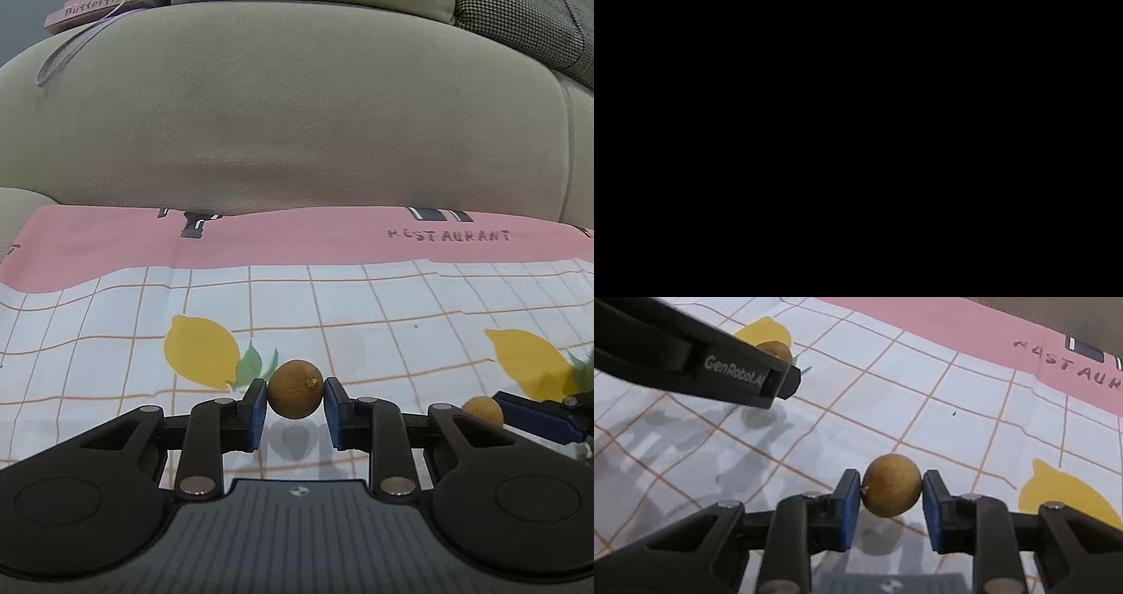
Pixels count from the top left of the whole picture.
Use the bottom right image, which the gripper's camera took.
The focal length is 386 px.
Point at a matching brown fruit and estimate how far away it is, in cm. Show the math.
Position in the image: (891, 485)
Edge pixels: (888, 518), (895, 453)
Size in pixels = sqrt((895 - 888)^2 + (518 - 453)^2) = 65 px
Actual size ≈ 2.4 cm
Depth = focal length * actual size / size in pixels = 386 * 2.4 / 65 = 14.3 cm
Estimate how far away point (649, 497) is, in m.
0.17
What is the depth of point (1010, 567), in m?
0.06
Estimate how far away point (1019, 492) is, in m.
0.20
